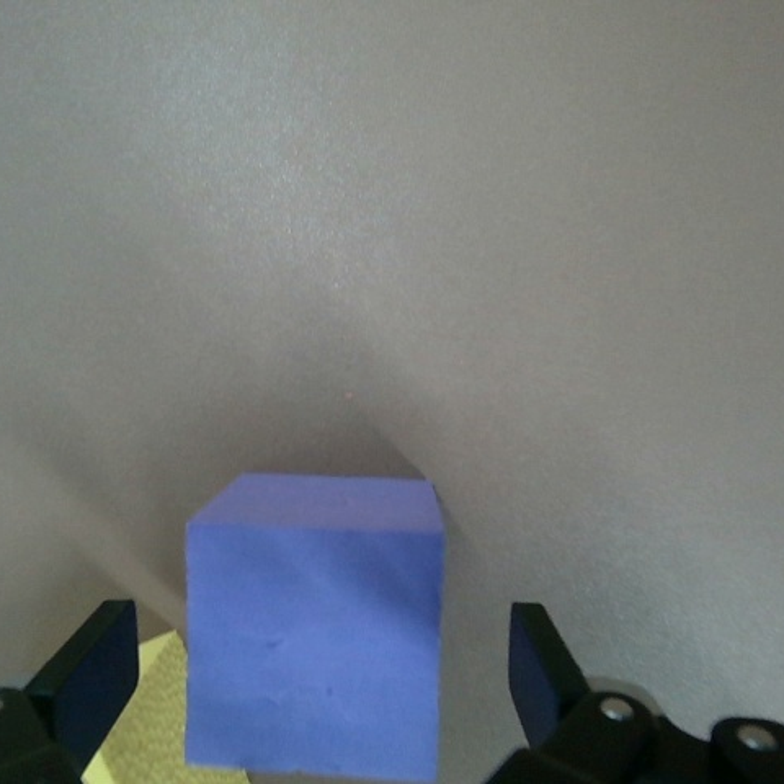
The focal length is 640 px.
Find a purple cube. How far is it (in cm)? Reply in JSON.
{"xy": [316, 572], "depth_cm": 14.4}
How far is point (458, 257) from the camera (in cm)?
19.5
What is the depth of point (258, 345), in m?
0.20
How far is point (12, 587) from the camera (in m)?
0.21
